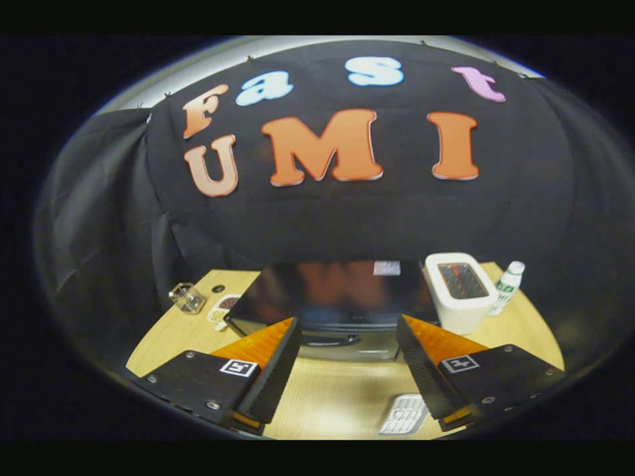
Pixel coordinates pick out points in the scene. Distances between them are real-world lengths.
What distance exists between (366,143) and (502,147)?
464 millimetres

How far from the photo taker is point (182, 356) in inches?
2.94

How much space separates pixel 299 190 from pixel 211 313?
22.25 inches

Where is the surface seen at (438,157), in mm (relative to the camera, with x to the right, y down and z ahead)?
(349, -285, 533)

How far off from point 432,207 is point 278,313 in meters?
0.565

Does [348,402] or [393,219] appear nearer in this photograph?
[348,402]

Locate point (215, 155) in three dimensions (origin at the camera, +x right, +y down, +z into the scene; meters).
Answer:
(-0.400, -0.358, 0.709)

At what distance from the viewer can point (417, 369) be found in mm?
87

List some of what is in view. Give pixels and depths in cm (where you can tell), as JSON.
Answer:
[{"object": "black toaster oven", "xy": [331, 295], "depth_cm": 39.0}, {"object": "silver handle", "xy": [331, 340], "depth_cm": 30.9}, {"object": "small plate", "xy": [222, 309], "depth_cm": 65.5}, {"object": "white slot toaster", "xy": [462, 291], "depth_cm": 39.3}, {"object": "wooden table", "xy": [341, 393], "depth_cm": 31.6}, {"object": "clear glass jar", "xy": [186, 297]}]

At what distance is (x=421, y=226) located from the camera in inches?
25.55

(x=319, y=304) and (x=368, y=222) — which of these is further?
(x=368, y=222)

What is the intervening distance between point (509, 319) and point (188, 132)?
4.458 feet

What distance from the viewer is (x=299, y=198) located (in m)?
0.709

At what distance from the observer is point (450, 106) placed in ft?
1.456

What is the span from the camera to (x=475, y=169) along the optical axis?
1.686 ft

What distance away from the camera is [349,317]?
0.323 metres

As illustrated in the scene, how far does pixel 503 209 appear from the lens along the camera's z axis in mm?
535
